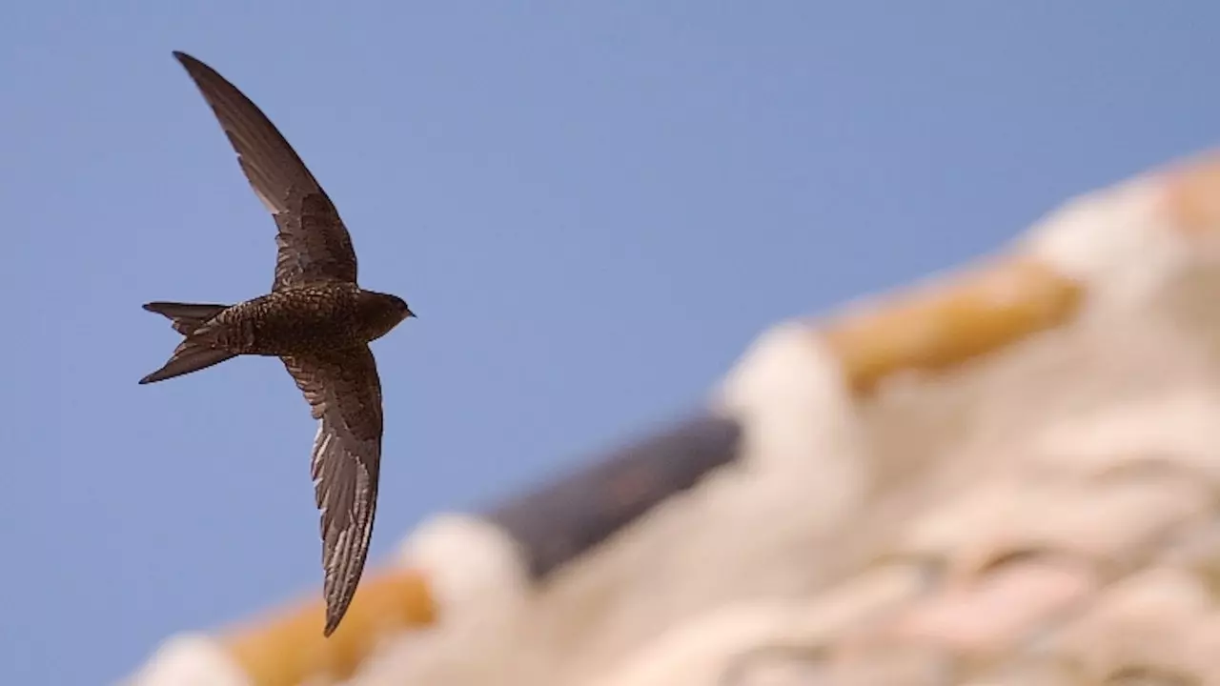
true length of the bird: 0.36 m
